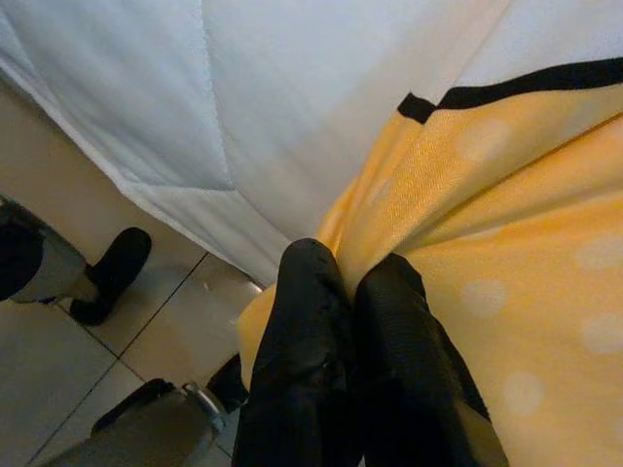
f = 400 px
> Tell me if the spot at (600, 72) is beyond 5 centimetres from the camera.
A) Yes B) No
A) Yes
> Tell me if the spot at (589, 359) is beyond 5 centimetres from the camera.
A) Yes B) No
A) Yes
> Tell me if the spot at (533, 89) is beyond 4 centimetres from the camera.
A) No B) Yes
B) Yes
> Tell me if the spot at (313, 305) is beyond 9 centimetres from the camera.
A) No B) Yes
A) No
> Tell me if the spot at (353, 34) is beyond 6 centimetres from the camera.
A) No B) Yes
B) Yes
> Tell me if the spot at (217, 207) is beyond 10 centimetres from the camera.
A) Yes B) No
A) Yes
